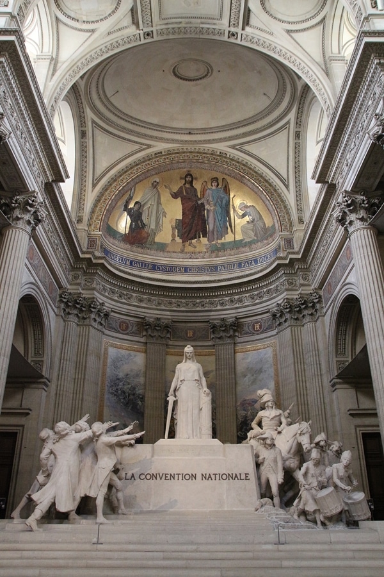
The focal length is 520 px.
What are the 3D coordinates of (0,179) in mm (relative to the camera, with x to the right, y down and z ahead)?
(-4436, -2526, 11969)

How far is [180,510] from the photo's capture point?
9.55 meters

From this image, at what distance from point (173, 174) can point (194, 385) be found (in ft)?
42.6

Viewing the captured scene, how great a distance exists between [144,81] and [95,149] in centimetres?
311

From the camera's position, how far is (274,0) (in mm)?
15258

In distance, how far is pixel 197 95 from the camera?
2028 cm

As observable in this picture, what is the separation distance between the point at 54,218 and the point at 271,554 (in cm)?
1157

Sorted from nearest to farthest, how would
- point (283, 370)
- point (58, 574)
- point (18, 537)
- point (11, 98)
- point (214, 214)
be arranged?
point (58, 574), point (18, 537), point (11, 98), point (283, 370), point (214, 214)

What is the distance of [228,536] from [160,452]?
3.22 meters

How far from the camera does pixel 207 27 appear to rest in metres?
16.3

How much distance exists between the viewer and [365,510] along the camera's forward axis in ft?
28.7

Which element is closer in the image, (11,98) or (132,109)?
(11,98)

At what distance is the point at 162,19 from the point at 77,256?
8071 millimetres

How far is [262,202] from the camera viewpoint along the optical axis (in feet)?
69.0

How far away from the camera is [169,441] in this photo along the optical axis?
10289 mm

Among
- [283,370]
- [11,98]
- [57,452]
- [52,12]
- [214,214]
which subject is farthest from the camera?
[214,214]

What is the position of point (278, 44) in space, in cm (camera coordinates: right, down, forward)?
(256, -724, 1538)

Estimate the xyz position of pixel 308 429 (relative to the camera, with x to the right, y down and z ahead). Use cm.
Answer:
(231, 279, 1023)

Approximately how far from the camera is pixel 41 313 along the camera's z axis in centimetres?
1553

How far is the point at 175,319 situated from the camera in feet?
67.0

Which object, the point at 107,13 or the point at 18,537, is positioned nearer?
the point at 18,537

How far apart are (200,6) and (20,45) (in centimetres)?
760

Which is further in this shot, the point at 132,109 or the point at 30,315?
the point at 132,109
